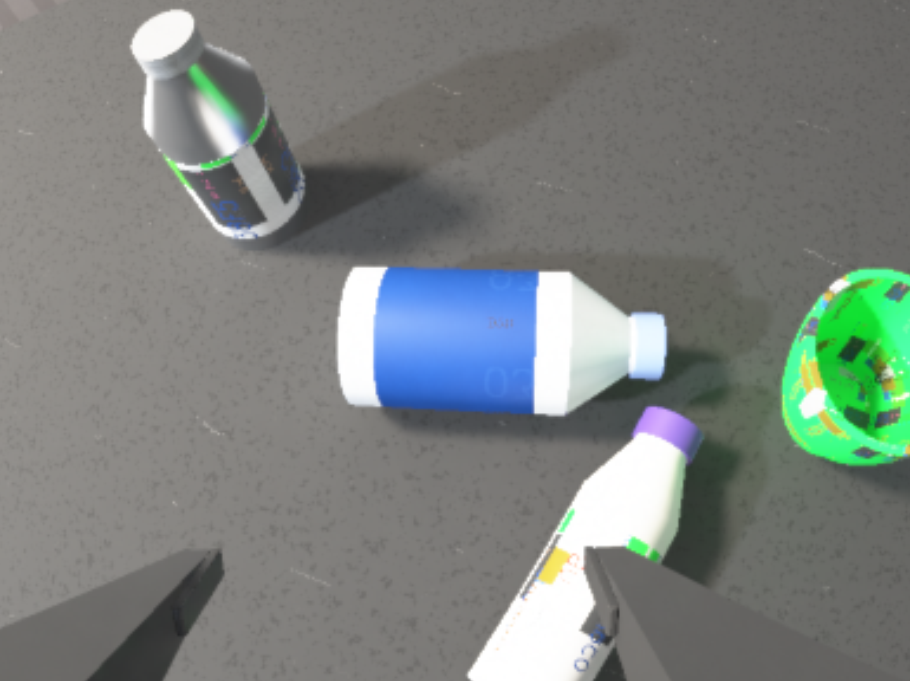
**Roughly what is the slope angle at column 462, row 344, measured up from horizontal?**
24 deg

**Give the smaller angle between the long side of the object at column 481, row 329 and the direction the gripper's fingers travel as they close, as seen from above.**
6 deg

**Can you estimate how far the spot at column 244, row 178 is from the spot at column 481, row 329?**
14.1 cm

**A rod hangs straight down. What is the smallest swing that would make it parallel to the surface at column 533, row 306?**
82 deg

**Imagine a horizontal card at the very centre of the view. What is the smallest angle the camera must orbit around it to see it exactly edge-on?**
68 deg

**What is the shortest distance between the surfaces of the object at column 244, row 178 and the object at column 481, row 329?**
6.7 cm

